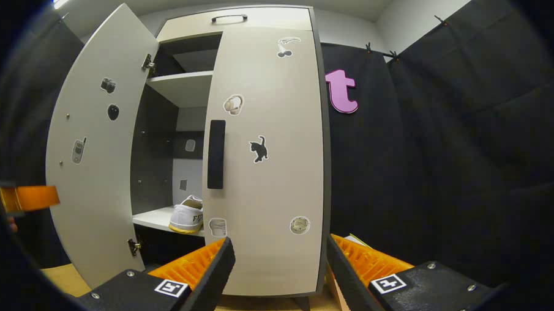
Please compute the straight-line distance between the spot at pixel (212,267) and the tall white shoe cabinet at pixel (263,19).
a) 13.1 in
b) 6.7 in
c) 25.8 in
c) 25.8 in
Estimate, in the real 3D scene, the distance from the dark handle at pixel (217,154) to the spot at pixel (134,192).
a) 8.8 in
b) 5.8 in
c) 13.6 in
c) 13.6 in
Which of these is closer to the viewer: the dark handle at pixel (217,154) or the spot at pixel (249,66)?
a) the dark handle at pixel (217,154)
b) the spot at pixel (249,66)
a) the dark handle at pixel (217,154)
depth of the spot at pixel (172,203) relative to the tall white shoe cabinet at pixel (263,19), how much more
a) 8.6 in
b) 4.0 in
a) 8.6 in
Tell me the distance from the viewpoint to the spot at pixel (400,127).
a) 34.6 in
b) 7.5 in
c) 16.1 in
a) 34.6 in
